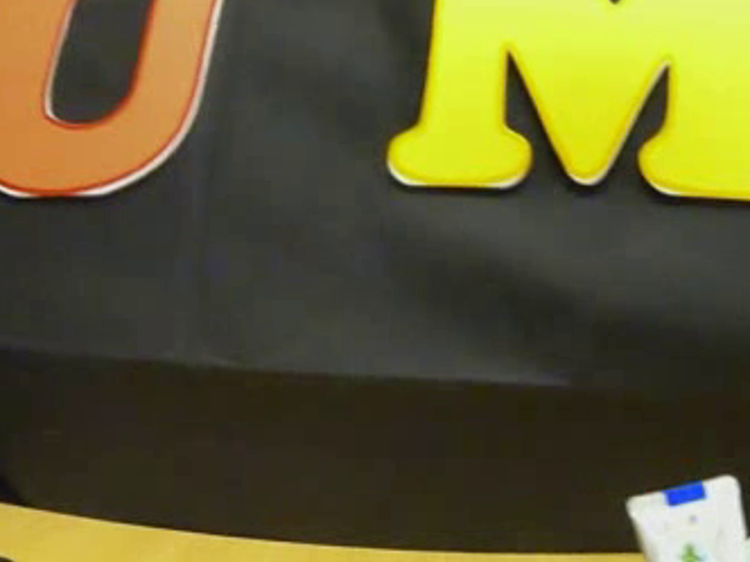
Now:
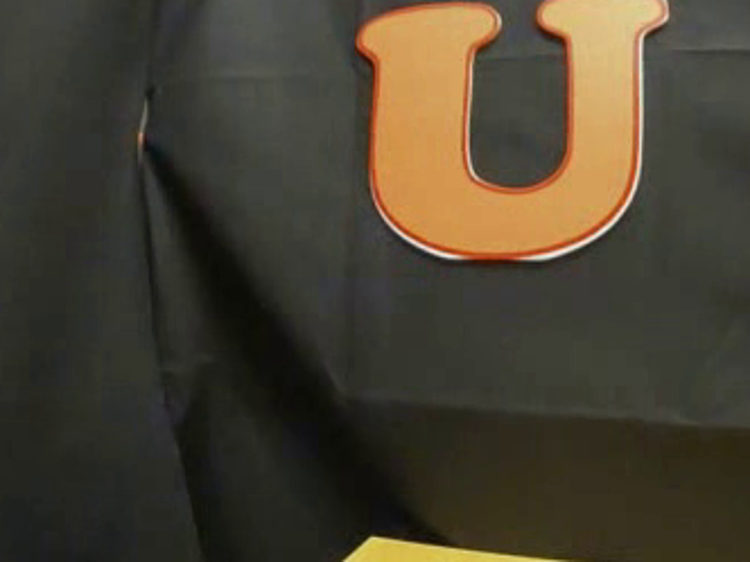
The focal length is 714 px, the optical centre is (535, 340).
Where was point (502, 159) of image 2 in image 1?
[77, 96]
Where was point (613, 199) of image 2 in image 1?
[167, 132]
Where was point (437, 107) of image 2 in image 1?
[32, 49]
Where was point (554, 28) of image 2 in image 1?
out of view
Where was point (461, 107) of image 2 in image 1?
[53, 48]
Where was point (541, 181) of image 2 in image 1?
[105, 116]
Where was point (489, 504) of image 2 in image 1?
[45, 459]
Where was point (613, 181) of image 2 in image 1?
[170, 114]
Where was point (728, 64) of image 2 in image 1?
out of view
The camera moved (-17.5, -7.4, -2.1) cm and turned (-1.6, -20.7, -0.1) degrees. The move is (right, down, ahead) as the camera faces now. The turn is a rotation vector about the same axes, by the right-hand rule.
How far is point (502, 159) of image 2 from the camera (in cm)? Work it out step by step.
In image 1: (77, 96)
Lens distortion: too large to triangulate
Depth by eye: about 64.1 cm
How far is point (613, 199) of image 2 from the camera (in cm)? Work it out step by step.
In image 1: (167, 132)
Lens distortion: too large to triangulate
Depth by eye: about 61.8 cm
